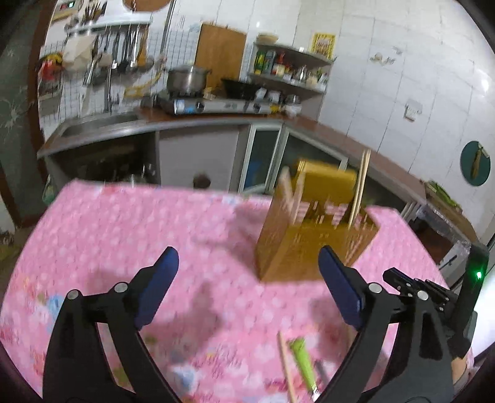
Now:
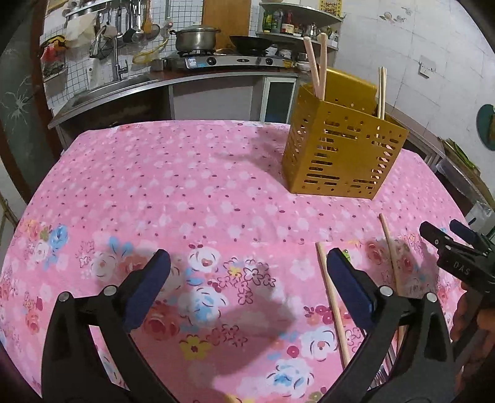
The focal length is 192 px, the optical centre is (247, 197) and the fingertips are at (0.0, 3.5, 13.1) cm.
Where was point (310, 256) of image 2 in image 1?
[272, 342]
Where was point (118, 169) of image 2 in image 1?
[104, 243]
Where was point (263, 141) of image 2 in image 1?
[239, 224]
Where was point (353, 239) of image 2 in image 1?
[312, 325]
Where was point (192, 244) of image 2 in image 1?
[174, 333]
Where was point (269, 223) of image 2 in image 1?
[239, 315]
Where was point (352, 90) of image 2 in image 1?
[330, 184]
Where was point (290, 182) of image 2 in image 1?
[260, 274]
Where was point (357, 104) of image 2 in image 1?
[333, 195]
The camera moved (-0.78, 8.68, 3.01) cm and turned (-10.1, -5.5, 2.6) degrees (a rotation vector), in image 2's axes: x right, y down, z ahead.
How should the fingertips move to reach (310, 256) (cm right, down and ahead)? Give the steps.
Match in image 1: (272, 342)
Lens distortion: too large to triangulate
Estimated depth: about 18.8 cm
Right of the camera: about 6.7 cm
Down from the camera: about 6.2 cm
Offset = (right, down, depth) - fingertips = (6.7, 6.2, 18.8) - (0.0, 3.5, 13.1) = (6.7, 2.7, 5.7) cm
Between the fingers? no
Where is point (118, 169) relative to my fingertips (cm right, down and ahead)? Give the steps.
Match in image 1: (104, 243)
Lens distortion: too large to triangulate
Estimated depth: about 25.0 cm
Right of the camera: about -20.3 cm
Down from the camera: about -4.5 cm
Offset = (right, down, depth) - fingertips = (-20.3, -4.5, 25.0) - (0.0, 3.5, 13.1) = (-20.3, -8.0, 11.9) cm
Between the fingers? no
